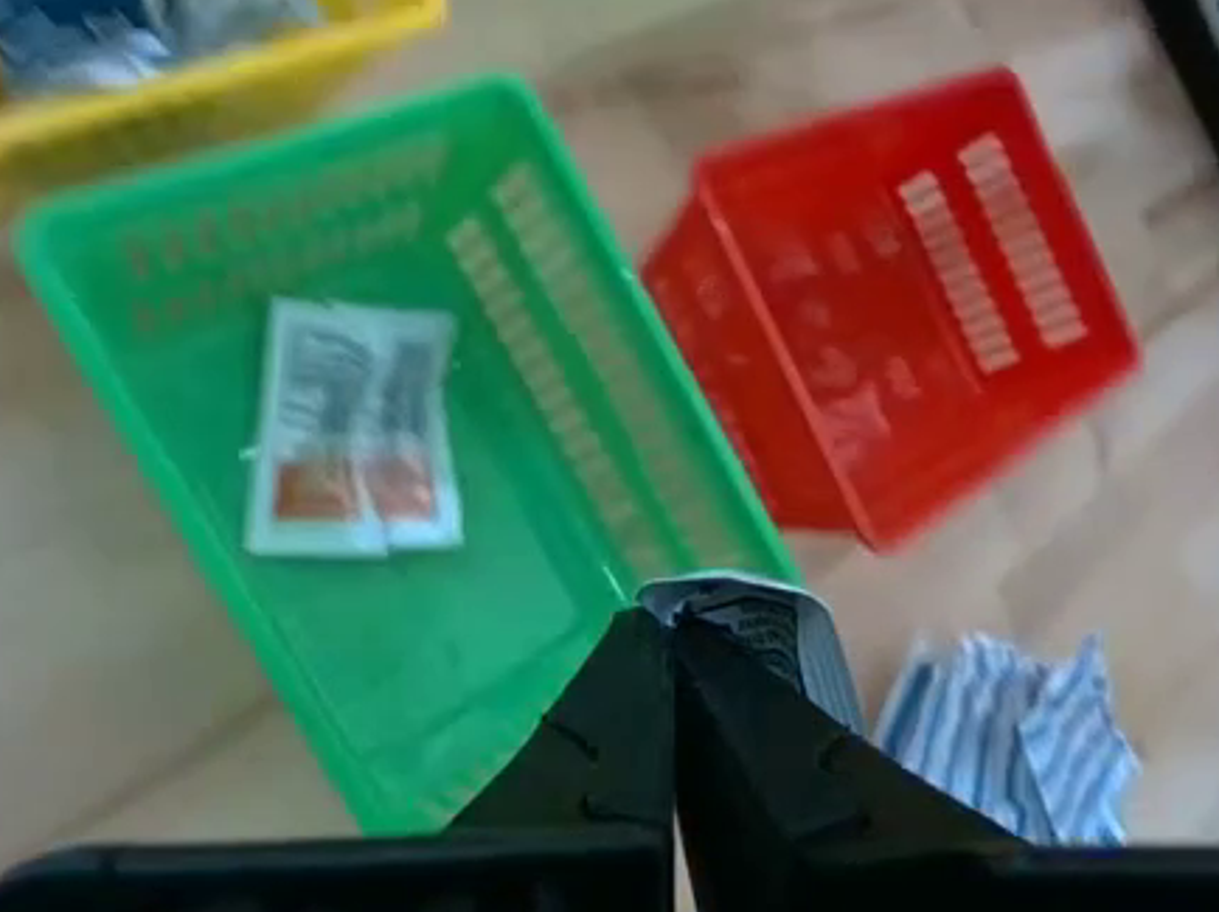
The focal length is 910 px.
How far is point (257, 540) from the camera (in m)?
0.214
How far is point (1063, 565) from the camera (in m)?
0.349
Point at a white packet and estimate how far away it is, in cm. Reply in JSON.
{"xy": [315, 517], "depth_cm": 22.0}
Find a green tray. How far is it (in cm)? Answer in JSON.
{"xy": [414, 209], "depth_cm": 23.3}
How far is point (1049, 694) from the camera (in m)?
0.293
